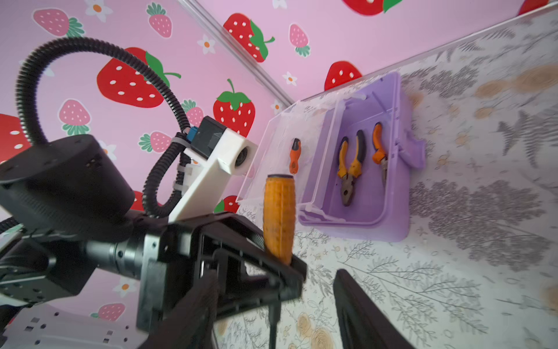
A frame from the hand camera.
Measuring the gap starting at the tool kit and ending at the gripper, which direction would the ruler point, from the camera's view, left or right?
left
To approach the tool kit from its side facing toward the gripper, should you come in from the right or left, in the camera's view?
left
